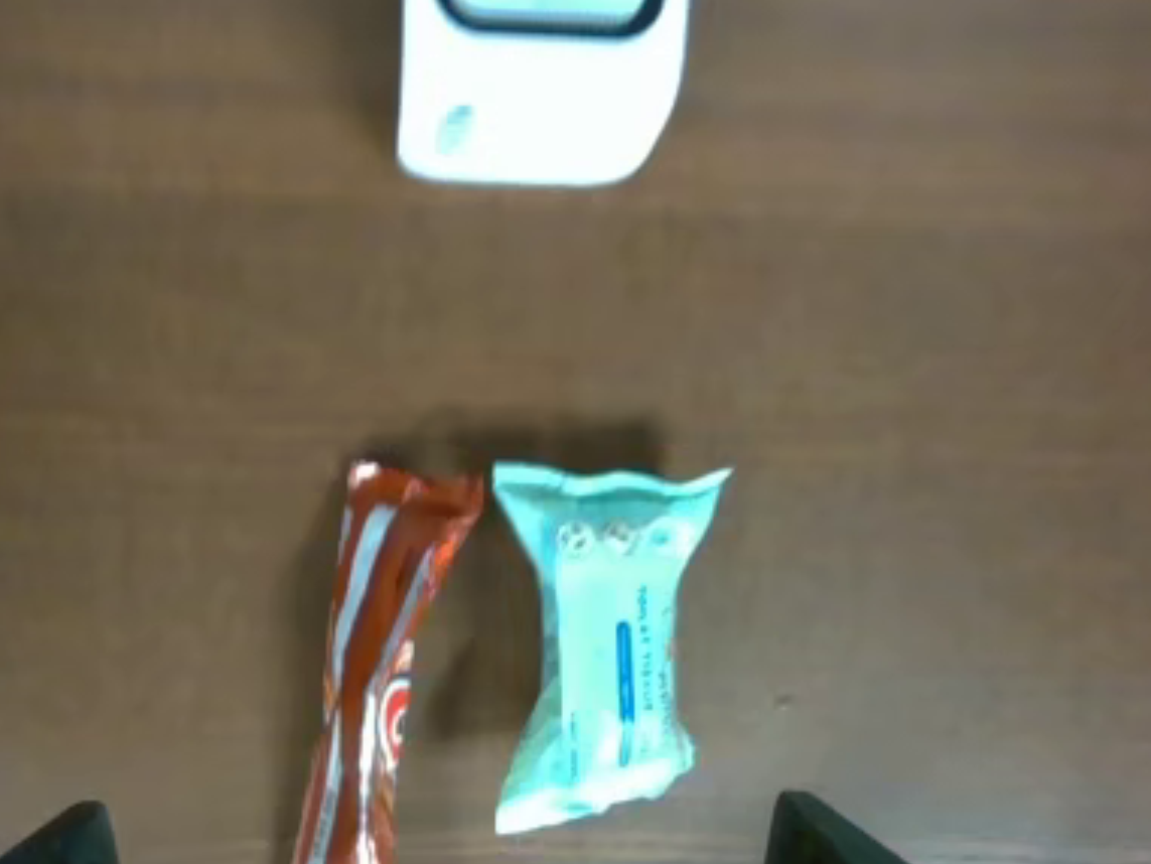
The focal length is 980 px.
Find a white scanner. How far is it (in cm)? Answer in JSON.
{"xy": [539, 98], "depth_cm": 31.3}
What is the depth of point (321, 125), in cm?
36.4
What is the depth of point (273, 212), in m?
0.361
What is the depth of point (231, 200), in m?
0.360
